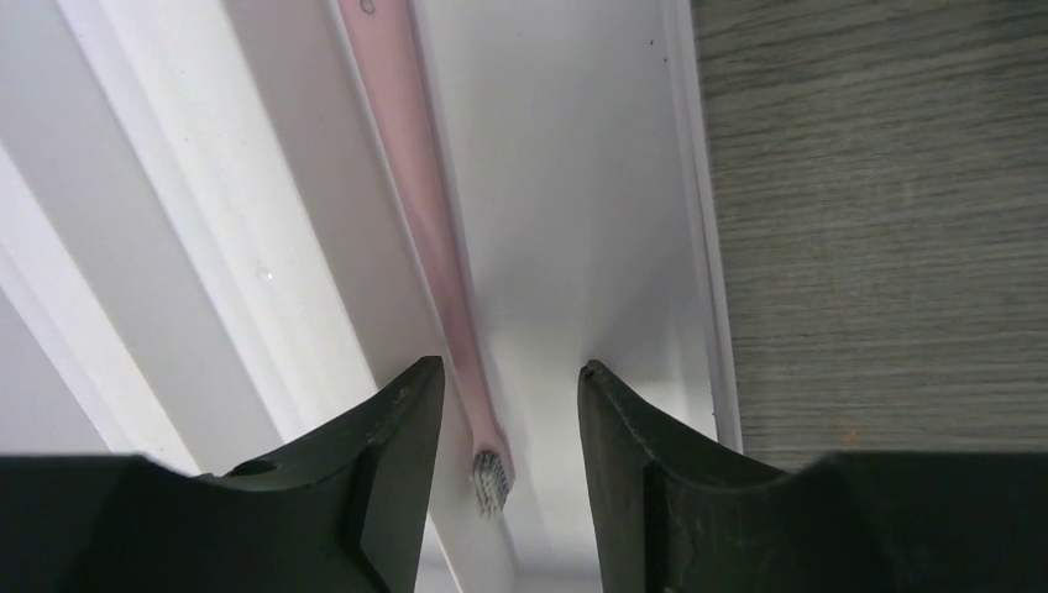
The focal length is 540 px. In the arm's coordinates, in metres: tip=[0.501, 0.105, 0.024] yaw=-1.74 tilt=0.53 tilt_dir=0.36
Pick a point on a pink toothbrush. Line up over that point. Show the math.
Pink toothbrush: at (420, 184)
Where the gripper would land: (509, 363)
Error right in the image: about -0.021 m
Error up in the image: about 0.051 m
Image right, in the arm's axes = (cos(yaw), sin(yaw)) = (cos(-1.74), sin(-1.74)) = (-0.168, -0.986)
Image up, in the arm's axes = (-sin(yaw), cos(yaw)) = (0.986, -0.168)
Move = error right * image right + error up * image up = -0.021 * (-0.168, -0.986) + 0.051 * (0.986, -0.168) = (0.054, 0.012) m
New position = tip + move = (0.501, 0.105) + (0.054, 0.012) = (0.555, 0.117) m
Distance to move = sqrt(0.054^2 + 0.012^2) = 0.055 m
Lined up before the move (within 0.02 m)? 0.055 >= 0.02, so no
